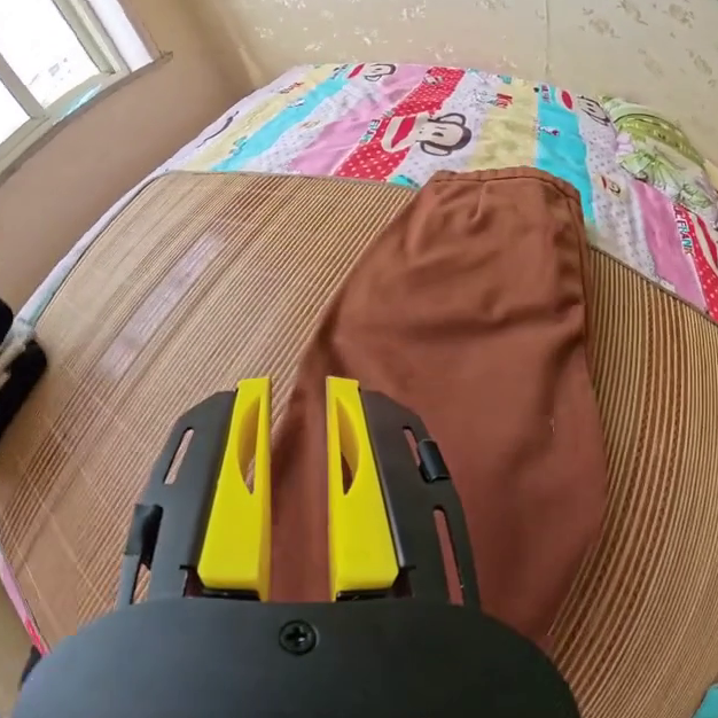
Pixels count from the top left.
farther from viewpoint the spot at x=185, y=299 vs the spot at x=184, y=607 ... the spot at x=185, y=299
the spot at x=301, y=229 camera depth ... 43.9 centimeters
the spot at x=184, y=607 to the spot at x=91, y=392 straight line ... 45.9 centimeters
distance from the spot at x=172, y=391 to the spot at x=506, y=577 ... 38.3 centimeters
